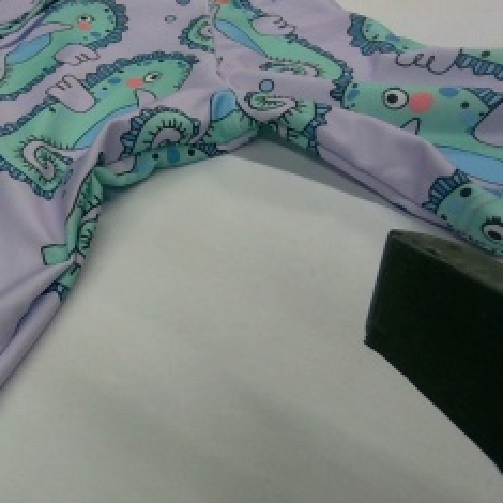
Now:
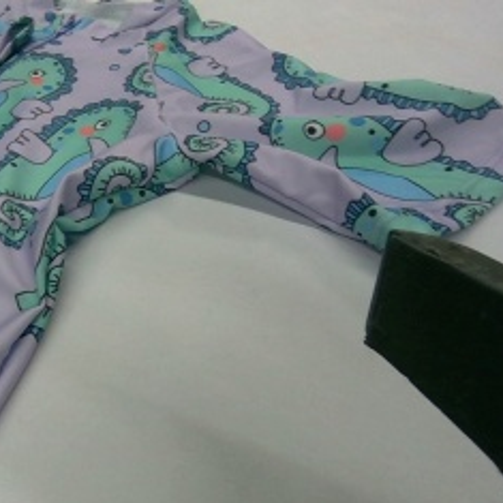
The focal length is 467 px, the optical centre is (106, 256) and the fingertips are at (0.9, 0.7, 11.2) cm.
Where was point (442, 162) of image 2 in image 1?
out of view
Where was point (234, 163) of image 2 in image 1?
[300, 126]
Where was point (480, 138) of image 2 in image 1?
out of view
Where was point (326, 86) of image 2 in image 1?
[412, 52]
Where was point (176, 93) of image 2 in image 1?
[237, 49]
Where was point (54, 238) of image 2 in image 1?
[90, 189]
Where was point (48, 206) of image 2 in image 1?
[85, 157]
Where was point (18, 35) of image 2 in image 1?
out of view
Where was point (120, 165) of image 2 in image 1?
[171, 117]
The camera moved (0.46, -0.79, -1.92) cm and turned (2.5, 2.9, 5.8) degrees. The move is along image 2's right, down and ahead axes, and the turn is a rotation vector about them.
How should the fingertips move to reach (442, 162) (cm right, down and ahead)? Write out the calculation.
Same point in image 1: out of view, so can't triangulate
Estimated depth ≈ 20.1 cm
Right of the camera = (x - centre x) × depth / focal length = (442 - 106) × 20.1 / 467 = 14.5 cm
Down from the camera = (y - centre y) × depth / focal length = (162 - 256) × 20.1 / 467 = -4.0 cm
From the fingertips = (right, down, depth) - fingertips = (14.5, -4.0, 20.1) - (0.9, 0.7, 11.2) = (13.6, -4.7, 8.9) cm
Between the fingers? no
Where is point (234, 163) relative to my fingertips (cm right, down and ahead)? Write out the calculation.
Same point in image 1: (300, 126)
Lens distortion: small
Corrected for the turn = (300, 126) rotated by (-2.5, -2.9, -5.8) degrees = (258, 133)
Parallax in y = 133 - 163 = -30 px
Pixels from centre = 133 - 256 = -123 px
Depth = (focal length × move down - pixels from centre × move ahead) / parallax = (467 × (-0.79) - (-123) × (-1.92)) / (-30) = (-368.93 - 236.16) / (-30) = -605.09 / (-30) = 20.2 cm
Right of the camera = (x - centre x) × depth / focal length = (234 - 106) × 20.2 / 467 = 5.5 cm
Down from the camera = (y - centre y) × depth / focal length = (163 - 256) × 20.2 / 467 = -4.0 cm
From the fingertips = (right, down, depth) - fingertips = (5.5, -4.0, 20.2) - (0.9, 0.7, 11.2) = (4.6, -4.7, 9.0) cm
Between the fingers? no
